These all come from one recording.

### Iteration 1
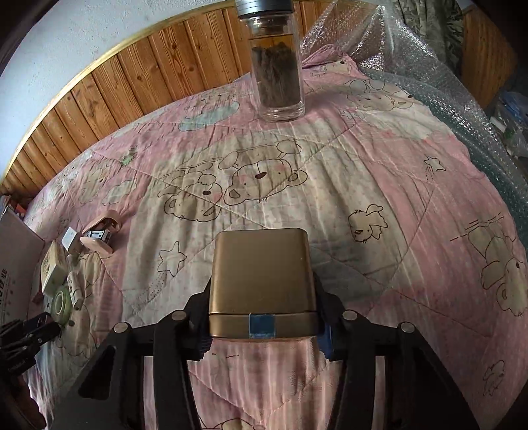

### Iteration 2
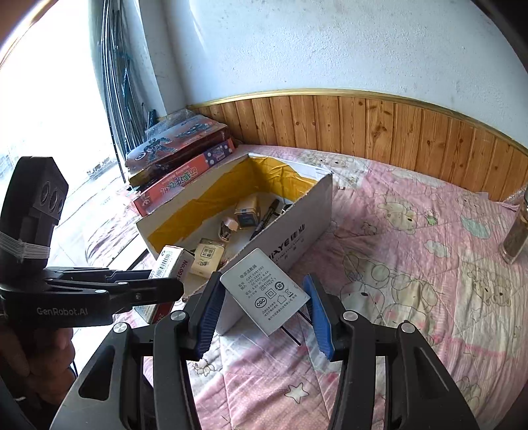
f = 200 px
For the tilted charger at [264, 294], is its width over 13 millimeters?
Yes.
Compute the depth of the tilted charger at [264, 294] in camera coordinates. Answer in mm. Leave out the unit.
101
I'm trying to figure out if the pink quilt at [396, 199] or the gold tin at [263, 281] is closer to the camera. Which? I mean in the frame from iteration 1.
gold tin
